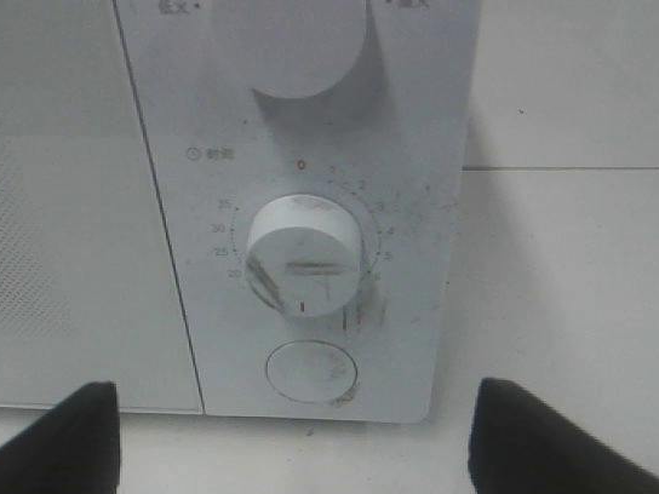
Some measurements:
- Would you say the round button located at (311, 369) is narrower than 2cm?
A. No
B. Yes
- A
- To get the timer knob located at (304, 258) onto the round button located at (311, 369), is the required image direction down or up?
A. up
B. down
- B
